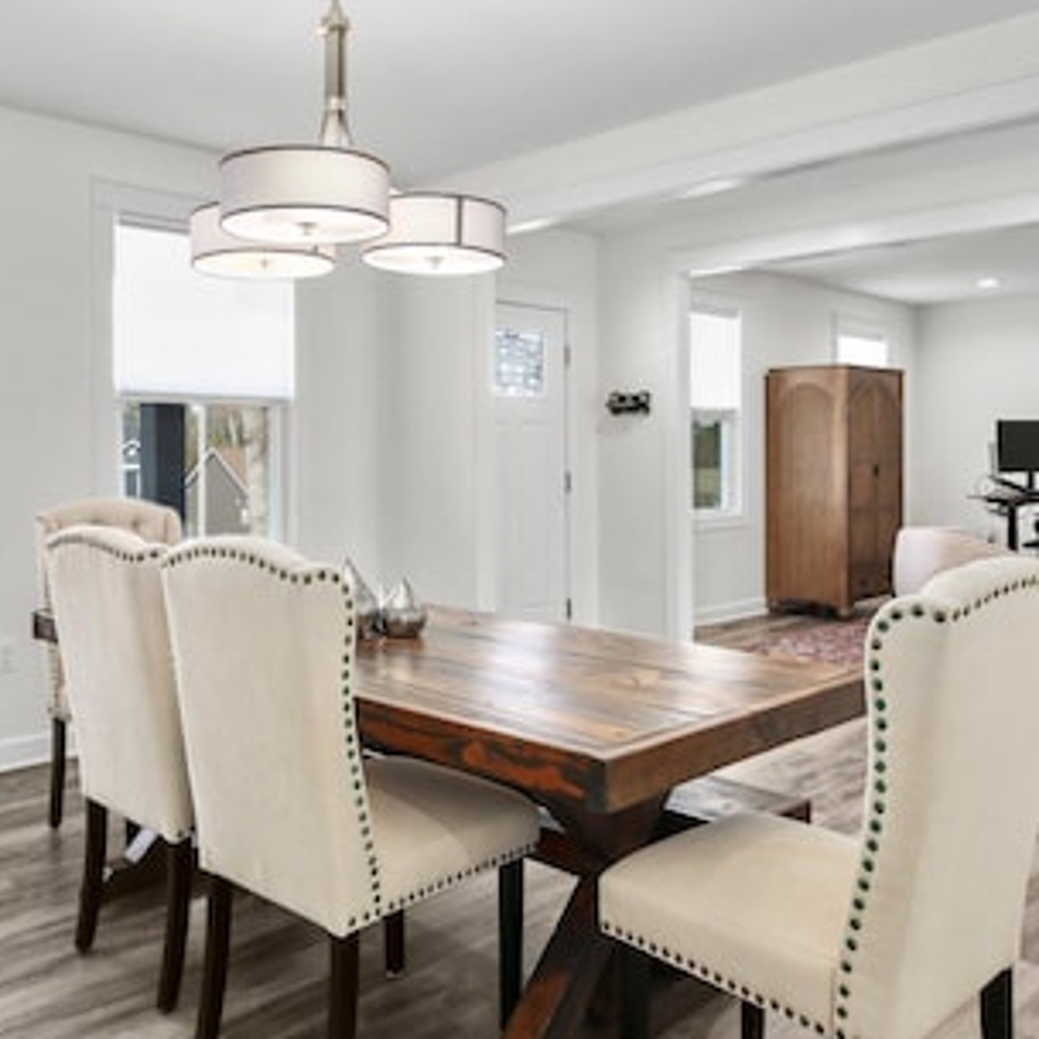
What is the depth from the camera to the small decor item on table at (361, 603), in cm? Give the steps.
Edges: (352, 561), (370, 640)
Actual size parallel to the image plane ≈ 21.4 cm
Size in pixels = sqrt((370 - 352)^2 + (640 - 561)^2) = 81 px
Focal length ≈ 1080 px
Distance = focal length * actual size / size in pixels = 1080 * 21.4 / 81 = 285.3 cm
